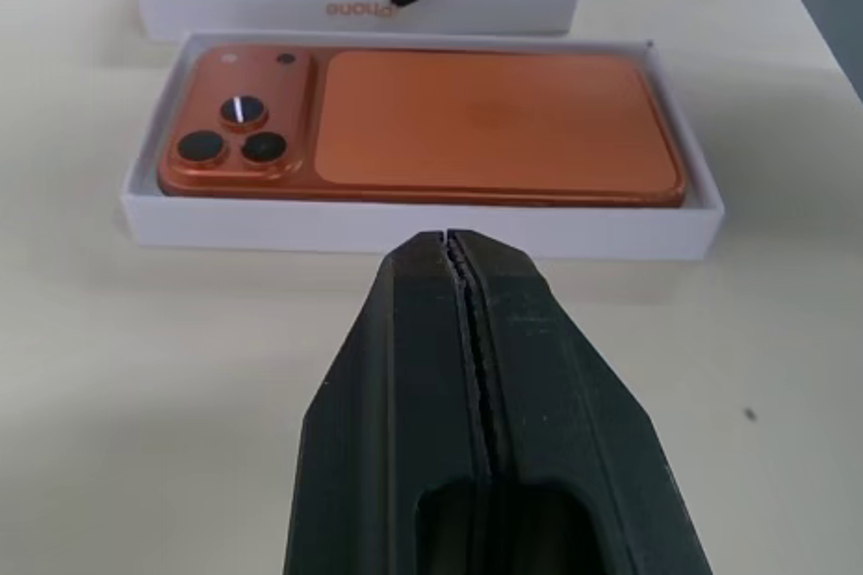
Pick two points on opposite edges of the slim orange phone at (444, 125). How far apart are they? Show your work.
Actual size ≈ 16.0 cm
Opposite edges: (172, 119), (668, 131)
Size in the image = √((668 - 172)² + (131 - 119)²) = 496 px
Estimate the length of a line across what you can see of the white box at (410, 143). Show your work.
Actual size ≈ 17.8 cm
Opposite edges: (145, 137), (699, 151)
Size in the image = √((699 - 145)² + (151 - 137)²) = 554 px
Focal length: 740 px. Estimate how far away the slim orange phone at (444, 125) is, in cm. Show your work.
Distance from the camera = focal length · actual size / size in the image = 740 · 16.0 / 496 = 23.9 cm
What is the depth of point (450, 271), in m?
0.079
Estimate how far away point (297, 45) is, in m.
0.263
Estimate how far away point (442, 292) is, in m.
0.075
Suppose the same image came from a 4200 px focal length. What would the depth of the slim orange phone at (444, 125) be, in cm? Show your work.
Distance from the camera = focal length · actual size / size in the image = 4200 · 16.0 / 496 = 135.5 cm
